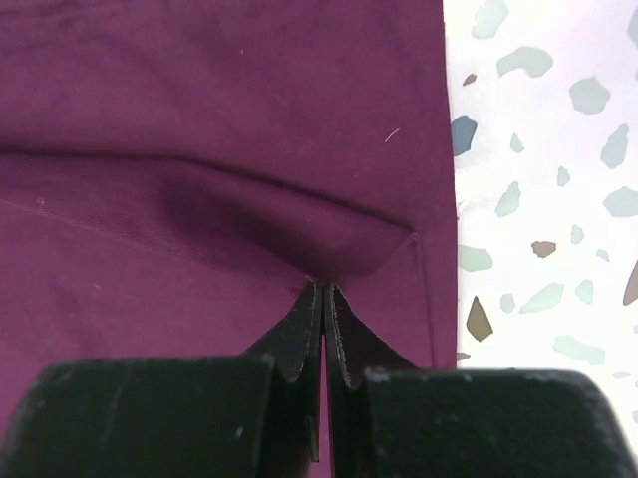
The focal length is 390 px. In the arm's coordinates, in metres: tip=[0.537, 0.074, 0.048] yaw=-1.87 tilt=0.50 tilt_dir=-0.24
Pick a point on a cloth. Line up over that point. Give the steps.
Cloth: at (209, 153)
Where the gripper would land: (325, 265)
Gap right in the picture ≈ -0.045 m
Gap up in the picture ≈ 0.048 m
Picture right, in the arm's axes = (cos(yaw), sin(yaw)) = (cos(-1.87), sin(-1.87)) = (-0.295, -0.956)
Picture up, in the arm's axes = (-sin(yaw), cos(yaw)) = (0.956, -0.295)
Move = gap right × picture right + gap up × picture up = -0.045 × (-0.295, -0.956) + 0.048 × (0.956, -0.295) = (0.059, 0.029) m
Goal = tip + move = (0.537, 0.074) + (0.059, 0.029) = (0.596, 0.103) m
Length of the move = √(0.059² + 0.029²) = 0.066 m
Lined up to begin with (within 0.02 m)? 0.066 ≥ 0.02, so no
